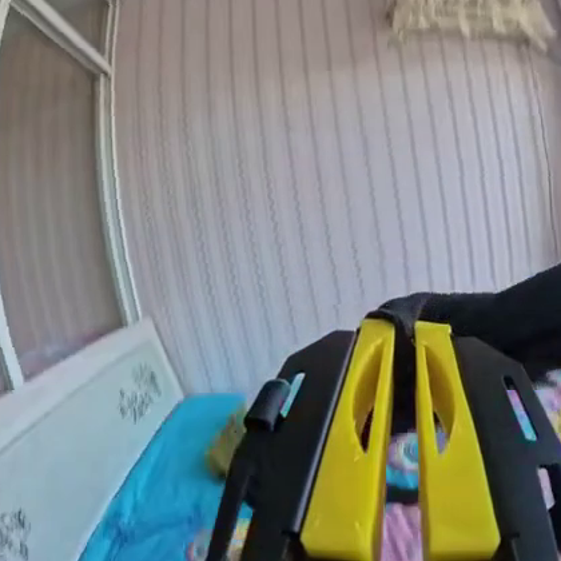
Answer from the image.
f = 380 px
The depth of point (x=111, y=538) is 48 inches.
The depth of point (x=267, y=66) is 95 inches.
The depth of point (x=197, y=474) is 65 inches.
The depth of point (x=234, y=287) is 103 inches.
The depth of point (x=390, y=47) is 92 inches.
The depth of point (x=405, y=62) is 93 inches.
